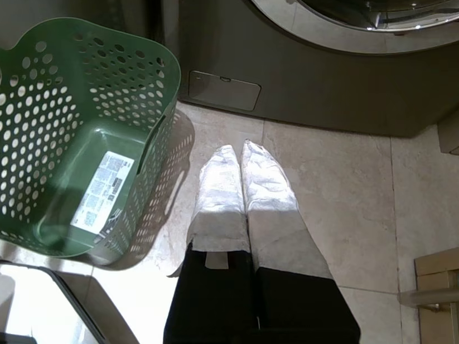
estimated width of the white taped label ... 7 centimeters
the white taped label real-world length ... 19 centimeters
the basket depth (from camera) ... 78 centimeters
the white taped label distance from viewpoint ... 84 centimeters
